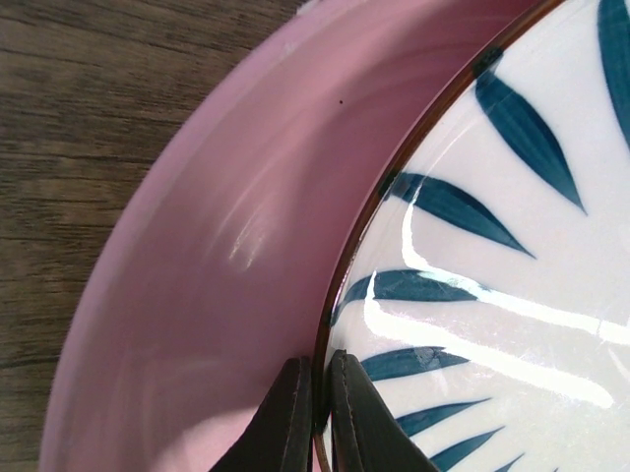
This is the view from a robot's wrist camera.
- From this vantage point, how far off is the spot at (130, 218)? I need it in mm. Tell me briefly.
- 75 mm, roughly.
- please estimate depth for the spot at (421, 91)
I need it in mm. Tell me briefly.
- Depth: 86 mm.
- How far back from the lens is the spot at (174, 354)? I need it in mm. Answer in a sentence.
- The camera is 84 mm from the spot at (174, 354).
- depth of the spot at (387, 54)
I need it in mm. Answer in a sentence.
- It's 83 mm away.
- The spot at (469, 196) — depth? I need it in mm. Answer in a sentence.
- It's about 87 mm away.
